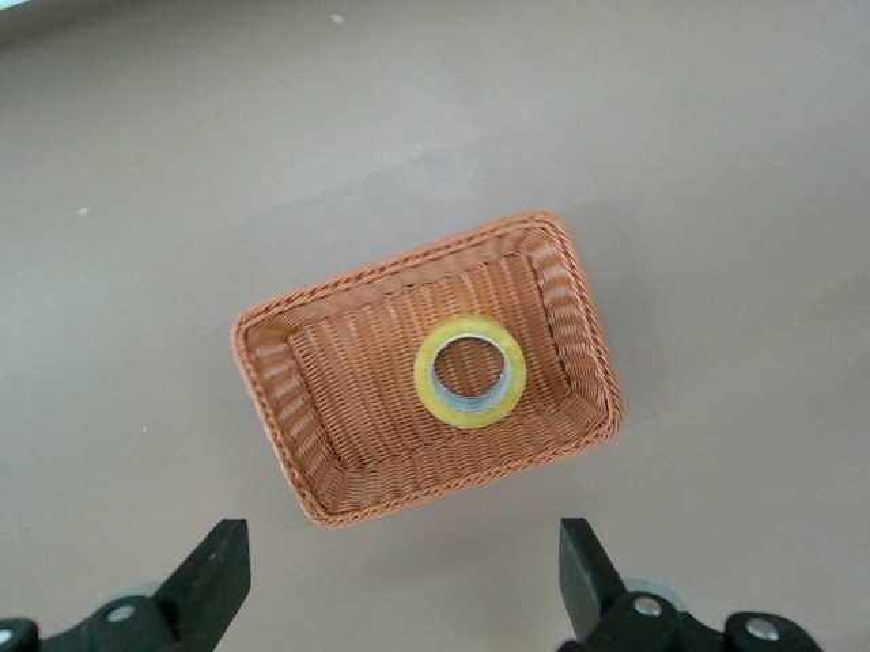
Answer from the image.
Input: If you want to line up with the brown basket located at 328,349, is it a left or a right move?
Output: left
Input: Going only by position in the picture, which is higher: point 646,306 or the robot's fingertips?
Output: point 646,306
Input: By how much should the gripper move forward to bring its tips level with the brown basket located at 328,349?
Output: 0.403m
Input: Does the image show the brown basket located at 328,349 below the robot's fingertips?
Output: no
